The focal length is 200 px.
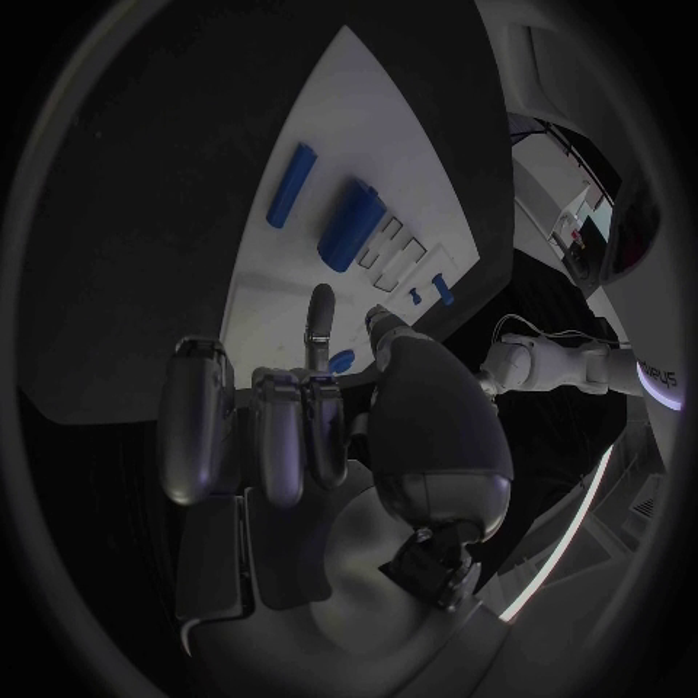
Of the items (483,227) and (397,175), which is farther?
(483,227)

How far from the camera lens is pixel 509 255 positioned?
14.86 inches

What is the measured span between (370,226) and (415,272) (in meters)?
0.15

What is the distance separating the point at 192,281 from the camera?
0.14 meters

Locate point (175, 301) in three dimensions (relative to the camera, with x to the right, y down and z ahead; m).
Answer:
(-0.158, -0.036, 0.142)

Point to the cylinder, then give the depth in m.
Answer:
(354, 221), 0.135 m

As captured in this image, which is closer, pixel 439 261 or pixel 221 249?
pixel 221 249

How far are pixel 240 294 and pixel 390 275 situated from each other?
164 mm

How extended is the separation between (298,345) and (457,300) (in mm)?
402

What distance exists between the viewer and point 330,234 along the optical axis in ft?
0.48

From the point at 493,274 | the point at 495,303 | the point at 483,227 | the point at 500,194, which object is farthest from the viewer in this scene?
the point at 495,303

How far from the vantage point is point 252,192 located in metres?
0.11

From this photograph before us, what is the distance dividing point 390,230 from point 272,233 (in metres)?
0.11

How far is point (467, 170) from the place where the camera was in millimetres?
159

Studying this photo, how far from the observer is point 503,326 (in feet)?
3.08

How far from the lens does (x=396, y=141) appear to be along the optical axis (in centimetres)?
11.9

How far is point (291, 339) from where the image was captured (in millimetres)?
246

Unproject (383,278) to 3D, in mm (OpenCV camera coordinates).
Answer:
(46, -66, 219)
